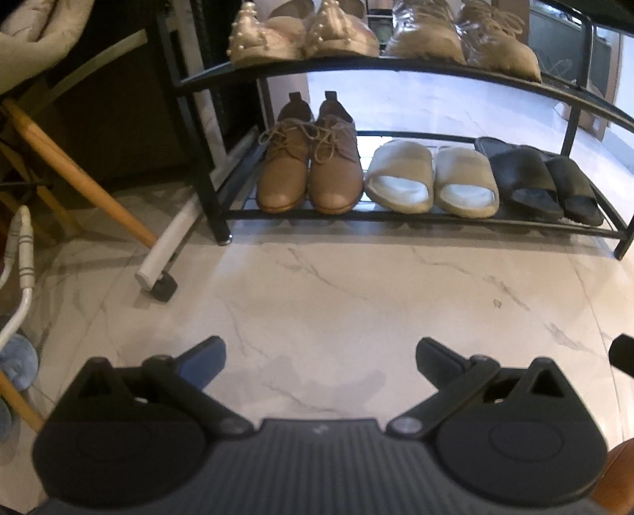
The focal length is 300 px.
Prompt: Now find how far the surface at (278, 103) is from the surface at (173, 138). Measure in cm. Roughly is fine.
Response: About 29 cm apart.

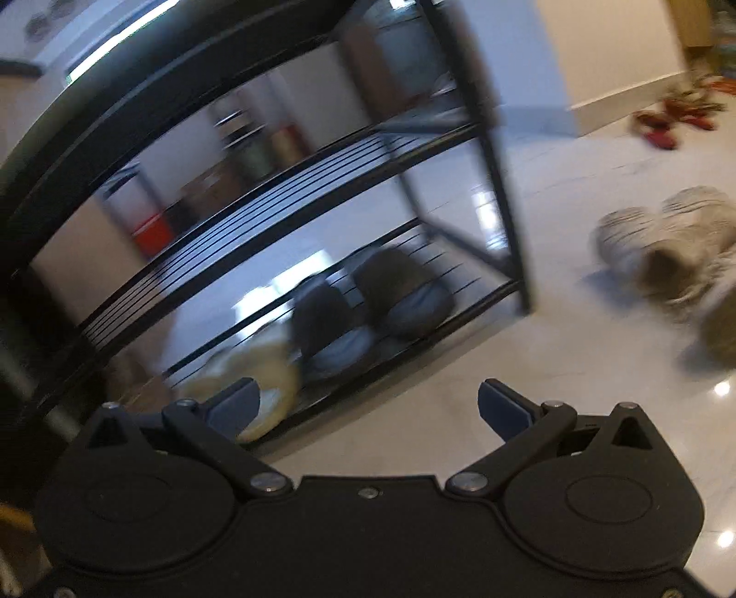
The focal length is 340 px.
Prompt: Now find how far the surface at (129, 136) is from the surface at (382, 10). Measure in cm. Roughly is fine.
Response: About 253 cm apart.

